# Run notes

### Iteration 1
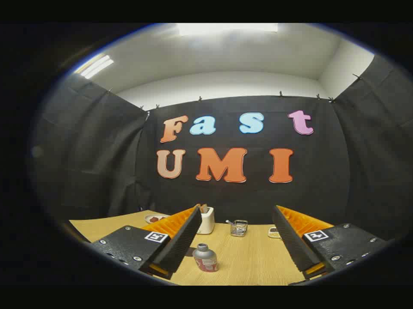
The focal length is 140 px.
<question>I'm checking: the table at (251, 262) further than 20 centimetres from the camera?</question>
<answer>Yep</answer>
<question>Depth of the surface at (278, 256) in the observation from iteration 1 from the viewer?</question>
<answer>38.7 centimetres</answer>
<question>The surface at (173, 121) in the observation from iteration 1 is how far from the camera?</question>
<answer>125.7 centimetres</answer>

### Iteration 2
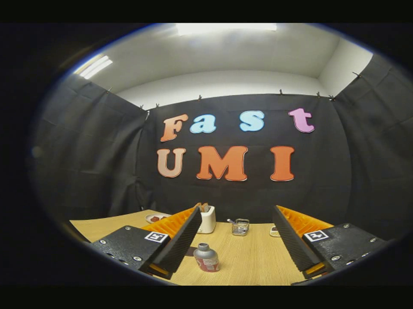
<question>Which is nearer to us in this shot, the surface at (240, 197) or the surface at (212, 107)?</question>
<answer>The surface at (240, 197)</answer>
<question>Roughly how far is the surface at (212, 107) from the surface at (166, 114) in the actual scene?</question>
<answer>47.3 centimetres</answer>
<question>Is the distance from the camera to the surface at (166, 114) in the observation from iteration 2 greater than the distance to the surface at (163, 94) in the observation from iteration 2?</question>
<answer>Nope</answer>
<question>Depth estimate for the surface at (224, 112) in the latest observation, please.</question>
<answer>108.9 centimetres</answer>

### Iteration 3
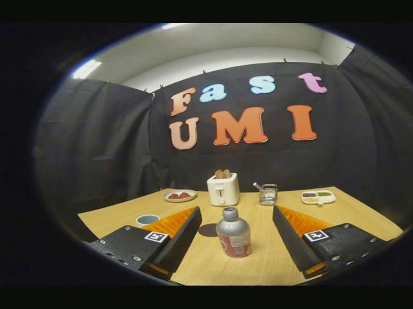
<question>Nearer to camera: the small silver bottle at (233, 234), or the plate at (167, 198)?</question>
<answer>The small silver bottle</answer>
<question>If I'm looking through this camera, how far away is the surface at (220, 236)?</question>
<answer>25.2 centimetres</answer>
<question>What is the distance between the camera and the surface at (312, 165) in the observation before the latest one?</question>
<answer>77.2 centimetres</answer>

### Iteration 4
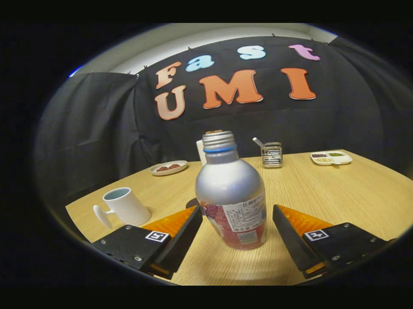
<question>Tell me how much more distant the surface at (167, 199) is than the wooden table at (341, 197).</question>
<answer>21.0 centimetres</answer>
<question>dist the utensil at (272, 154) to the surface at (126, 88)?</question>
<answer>129.0 centimetres</answer>
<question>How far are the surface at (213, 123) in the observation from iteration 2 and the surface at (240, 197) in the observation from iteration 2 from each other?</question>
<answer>67.4 centimetres</answer>
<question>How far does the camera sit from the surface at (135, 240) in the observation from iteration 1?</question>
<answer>6.9 centimetres</answer>
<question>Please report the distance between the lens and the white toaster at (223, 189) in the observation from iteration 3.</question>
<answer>63.9 centimetres</answer>
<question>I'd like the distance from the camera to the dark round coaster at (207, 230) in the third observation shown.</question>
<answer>41.3 centimetres</answer>
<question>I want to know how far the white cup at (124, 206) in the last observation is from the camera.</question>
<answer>23.5 centimetres</answer>
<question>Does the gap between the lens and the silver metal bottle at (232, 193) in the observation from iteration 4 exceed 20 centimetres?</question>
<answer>Nope</answer>
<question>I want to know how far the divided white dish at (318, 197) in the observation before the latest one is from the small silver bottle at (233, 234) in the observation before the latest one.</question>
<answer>51.2 centimetres</answer>
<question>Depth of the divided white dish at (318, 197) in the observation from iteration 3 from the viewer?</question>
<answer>46.6 centimetres</answer>
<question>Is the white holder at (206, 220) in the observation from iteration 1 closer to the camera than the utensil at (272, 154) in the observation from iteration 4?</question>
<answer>Nope</answer>
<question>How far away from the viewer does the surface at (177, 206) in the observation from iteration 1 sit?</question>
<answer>106.8 centimetres</answer>
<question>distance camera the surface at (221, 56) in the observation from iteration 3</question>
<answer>106.5 centimetres</answer>
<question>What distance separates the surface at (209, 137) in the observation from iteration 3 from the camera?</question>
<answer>102.2 centimetres</answer>
